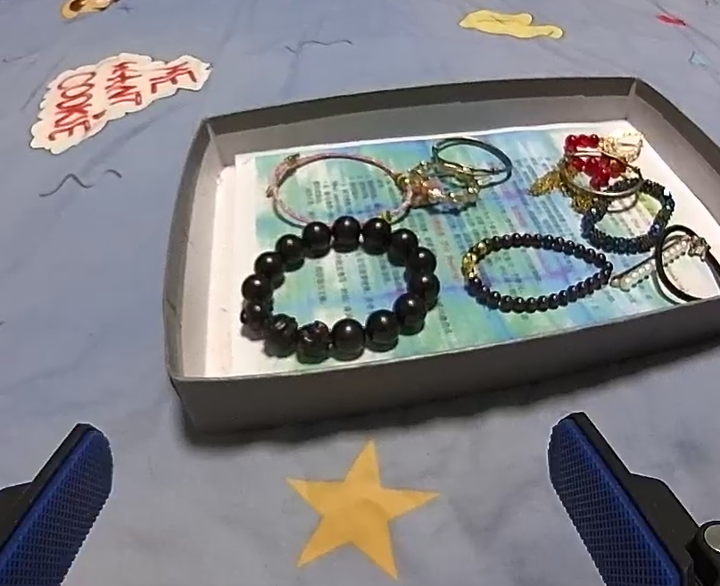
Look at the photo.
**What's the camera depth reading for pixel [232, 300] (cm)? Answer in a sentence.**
The estimated depth of pixel [232, 300] from the camera is 24.8 cm.

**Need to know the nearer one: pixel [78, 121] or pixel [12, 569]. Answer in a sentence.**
For pixel [78, 121] versus pixel [12, 569], closer to the camera is pixel [12, 569].

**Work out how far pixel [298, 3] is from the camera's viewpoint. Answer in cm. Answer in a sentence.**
Pixel [298, 3] appears at a camera distance of 51.9 cm.

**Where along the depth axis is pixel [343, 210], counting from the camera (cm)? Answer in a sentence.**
The distance from the camera to pixel [343, 210] is 29.1 cm.

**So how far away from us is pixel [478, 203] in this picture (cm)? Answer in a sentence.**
The image puts pixel [478, 203] at a depth of 29.0 cm.

